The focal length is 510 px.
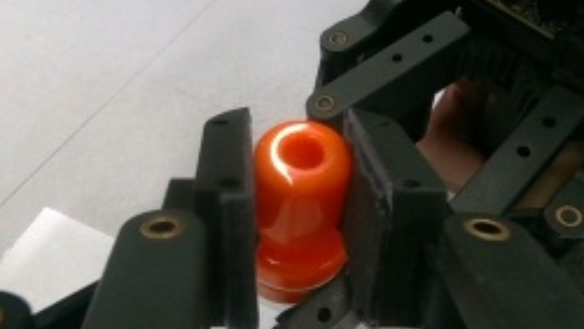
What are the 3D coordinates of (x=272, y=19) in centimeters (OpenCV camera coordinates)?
(-1.4, -9.4, 33.8)

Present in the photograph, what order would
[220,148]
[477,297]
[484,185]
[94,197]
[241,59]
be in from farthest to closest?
[241,59] > [94,197] > [484,185] > [220,148] > [477,297]

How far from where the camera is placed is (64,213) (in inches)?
7.24

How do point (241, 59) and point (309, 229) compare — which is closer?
point (309, 229)

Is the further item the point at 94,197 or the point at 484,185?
the point at 94,197

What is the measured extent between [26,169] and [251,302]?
0.486 feet

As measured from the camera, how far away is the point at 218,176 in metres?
0.09

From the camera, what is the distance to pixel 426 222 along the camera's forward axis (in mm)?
84

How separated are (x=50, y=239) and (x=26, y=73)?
103 mm

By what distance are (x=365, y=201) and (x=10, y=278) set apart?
5.02 inches

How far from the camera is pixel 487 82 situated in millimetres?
150

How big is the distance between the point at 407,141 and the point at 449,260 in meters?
0.03

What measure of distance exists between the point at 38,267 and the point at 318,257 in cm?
11.0

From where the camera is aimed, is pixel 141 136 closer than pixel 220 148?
No

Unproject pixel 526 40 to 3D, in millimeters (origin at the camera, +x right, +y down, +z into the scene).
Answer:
(59, -31, 134)

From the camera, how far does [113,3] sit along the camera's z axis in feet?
0.99

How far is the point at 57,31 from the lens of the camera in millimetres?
268

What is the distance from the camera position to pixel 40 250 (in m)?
0.17

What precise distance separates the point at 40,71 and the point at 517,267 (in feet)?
0.78

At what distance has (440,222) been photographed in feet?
0.28

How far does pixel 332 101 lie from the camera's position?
0.14 m

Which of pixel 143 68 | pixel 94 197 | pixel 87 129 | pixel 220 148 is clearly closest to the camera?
pixel 220 148

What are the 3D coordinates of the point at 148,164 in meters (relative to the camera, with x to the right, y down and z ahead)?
(-0.062, 0.000, 0.214)
